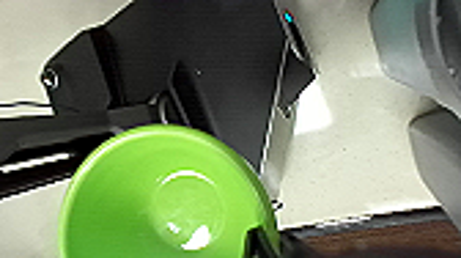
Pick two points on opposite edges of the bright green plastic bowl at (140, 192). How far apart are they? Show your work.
Physical size ≈ 12.4 cm
Endpoints: (67, 192), (264, 192)
Size in the image = 264 − 67 = 197 px
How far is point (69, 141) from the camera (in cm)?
31.9
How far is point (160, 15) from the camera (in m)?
0.496
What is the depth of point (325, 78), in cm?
67.5
